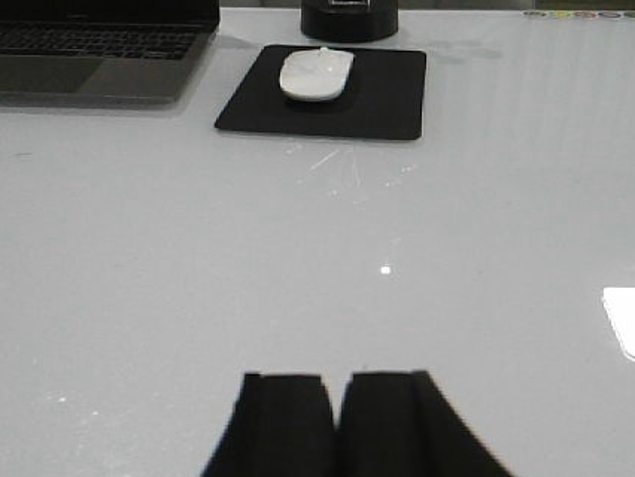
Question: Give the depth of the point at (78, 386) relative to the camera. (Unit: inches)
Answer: 13.6 in

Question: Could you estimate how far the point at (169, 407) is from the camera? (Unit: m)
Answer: 0.333 m

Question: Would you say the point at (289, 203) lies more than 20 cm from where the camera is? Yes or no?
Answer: yes

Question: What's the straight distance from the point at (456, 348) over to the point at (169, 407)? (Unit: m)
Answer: 0.141 m

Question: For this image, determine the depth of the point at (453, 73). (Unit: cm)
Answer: 68.4 cm

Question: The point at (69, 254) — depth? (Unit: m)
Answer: 0.435 m

